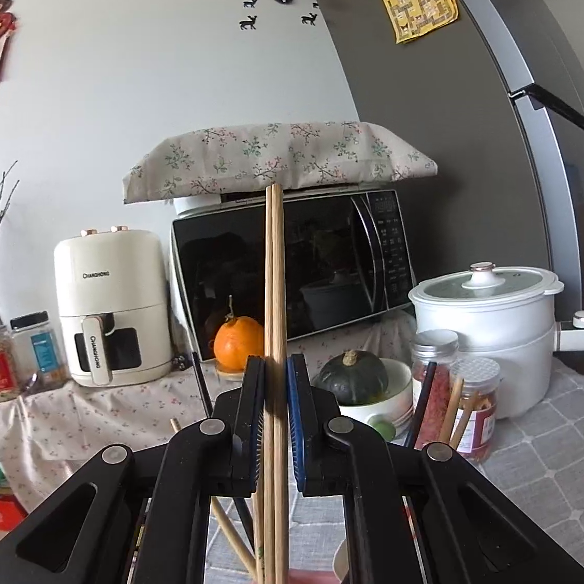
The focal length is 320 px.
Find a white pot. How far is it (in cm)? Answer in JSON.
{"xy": [500, 310], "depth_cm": 29.5}
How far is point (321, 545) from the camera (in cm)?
22.1
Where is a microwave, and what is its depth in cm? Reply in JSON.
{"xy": [345, 242], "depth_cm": 57.3}
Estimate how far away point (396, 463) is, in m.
0.069
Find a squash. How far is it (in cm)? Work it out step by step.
Pixel: (238, 340)
Edges: (229, 372), (249, 316)
Size in pixels = sqrt((249 - 229)**2 + (372 - 316)**2) = 59 px
Actual size ~ 7.8 cm
Depth = focal length * actual size / size in pixels = 320 * 7.8 / 59 = 42.3 cm
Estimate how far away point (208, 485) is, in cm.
6.5
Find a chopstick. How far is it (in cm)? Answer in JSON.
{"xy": [224, 522], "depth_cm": 13.7}
